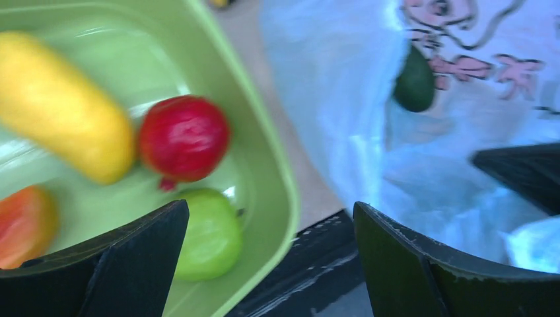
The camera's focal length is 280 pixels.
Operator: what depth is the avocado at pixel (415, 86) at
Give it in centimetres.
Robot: 36.8 centimetres.
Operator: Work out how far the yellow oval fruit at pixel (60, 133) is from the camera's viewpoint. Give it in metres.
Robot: 0.194 metres.
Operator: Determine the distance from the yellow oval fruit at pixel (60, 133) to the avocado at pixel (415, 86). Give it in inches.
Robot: 14.9 inches.
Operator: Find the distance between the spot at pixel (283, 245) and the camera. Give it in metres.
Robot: 0.252 metres.
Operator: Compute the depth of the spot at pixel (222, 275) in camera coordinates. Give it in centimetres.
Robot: 25.6 centimetres.
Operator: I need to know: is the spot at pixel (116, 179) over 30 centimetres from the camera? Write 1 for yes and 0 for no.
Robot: 0
